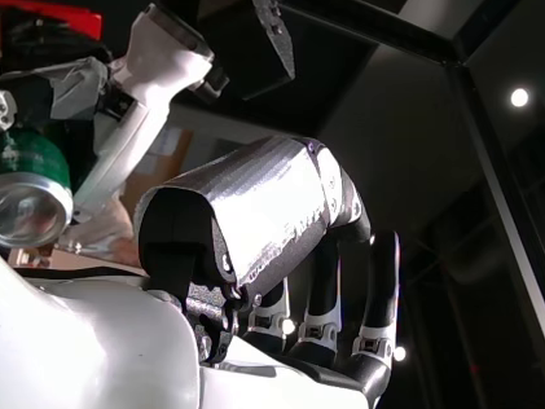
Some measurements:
Measured from the camera, the spot at pixel 411,136 is 12 feet away.
Measured from the camera, the spot at pixel 464,83 is 3 feet away.
Measured from the camera, the spot at pixel 427,386 is 15 feet away.
Measured from the camera, the spot at pixel 543,197 is 12 feet away.
Measured from the camera, the spot at pixel 493,364 is 13 feet away.
Measured from the camera, the spot at pixel 17,40 is 6 feet away.
The spot at pixel 218,148 appears at a camera distance of 13 feet.
Measured point to point, the spot at pixel 218,148 and the spot at pixel 411,136 are 5 feet apart.
